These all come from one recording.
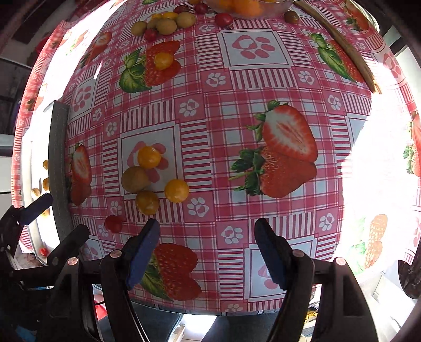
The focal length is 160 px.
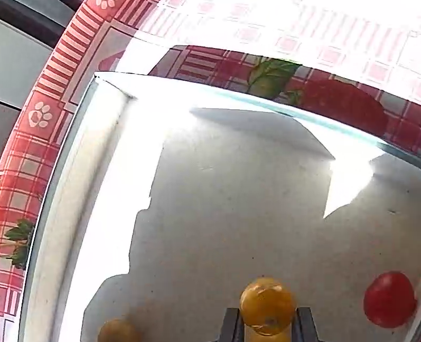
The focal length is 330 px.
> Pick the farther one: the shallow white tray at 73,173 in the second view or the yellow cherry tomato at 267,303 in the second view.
The shallow white tray, I'd say.
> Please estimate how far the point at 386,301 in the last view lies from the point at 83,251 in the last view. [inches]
Somewhere around 7.3 inches.
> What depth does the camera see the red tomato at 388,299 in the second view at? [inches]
Roughly 4.2 inches from the viewpoint.
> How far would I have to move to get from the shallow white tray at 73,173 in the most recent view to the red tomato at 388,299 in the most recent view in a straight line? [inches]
Just about 7.5 inches.
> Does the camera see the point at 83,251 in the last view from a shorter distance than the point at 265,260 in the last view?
no
